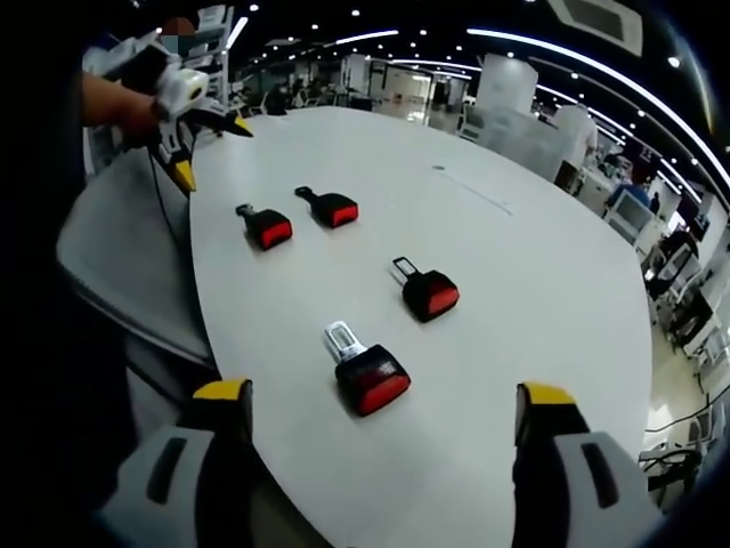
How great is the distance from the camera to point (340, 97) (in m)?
4.283

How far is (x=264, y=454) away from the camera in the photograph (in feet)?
0.466

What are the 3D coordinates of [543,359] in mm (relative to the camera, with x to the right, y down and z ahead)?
(204, 96, 224)

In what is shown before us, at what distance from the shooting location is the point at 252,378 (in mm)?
188

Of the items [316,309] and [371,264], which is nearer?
[316,309]

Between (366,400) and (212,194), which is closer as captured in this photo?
(366,400)

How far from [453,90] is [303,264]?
5.991 meters

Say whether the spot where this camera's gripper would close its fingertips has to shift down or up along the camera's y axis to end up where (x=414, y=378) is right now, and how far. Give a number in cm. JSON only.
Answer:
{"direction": "down", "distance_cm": 3.0}

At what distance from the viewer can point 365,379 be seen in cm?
17.6

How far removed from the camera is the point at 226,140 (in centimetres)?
80.7

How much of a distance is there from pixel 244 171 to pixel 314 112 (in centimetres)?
120.9

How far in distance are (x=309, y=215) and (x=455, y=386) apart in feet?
1.058

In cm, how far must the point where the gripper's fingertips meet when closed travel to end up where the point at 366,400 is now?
5.4

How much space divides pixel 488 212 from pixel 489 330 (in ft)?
0.982

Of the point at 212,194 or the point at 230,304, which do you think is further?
the point at 212,194

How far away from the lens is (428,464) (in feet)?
0.494

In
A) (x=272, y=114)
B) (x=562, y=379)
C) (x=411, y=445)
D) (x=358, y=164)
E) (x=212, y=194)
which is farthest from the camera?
(x=272, y=114)

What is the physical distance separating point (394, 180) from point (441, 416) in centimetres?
46.5

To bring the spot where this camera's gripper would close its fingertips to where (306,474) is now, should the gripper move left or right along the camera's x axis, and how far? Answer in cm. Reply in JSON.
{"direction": "left", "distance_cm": 5.6}

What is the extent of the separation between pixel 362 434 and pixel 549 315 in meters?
0.286

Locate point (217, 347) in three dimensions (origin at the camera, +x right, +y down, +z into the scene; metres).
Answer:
(-0.159, 0.070, 0.202)

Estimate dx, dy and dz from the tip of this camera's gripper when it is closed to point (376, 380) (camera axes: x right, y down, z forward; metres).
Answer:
(-0.001, 0.018, 0.051)

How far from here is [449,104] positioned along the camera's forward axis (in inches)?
167.76

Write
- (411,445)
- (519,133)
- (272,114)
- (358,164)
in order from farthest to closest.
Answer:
(272,114) > (519,133) > (358,164) > (411,445)

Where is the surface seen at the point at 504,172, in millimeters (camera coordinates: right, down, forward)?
(468, -375, 705)

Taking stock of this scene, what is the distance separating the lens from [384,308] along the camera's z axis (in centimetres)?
25.9

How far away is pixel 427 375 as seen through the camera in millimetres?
209
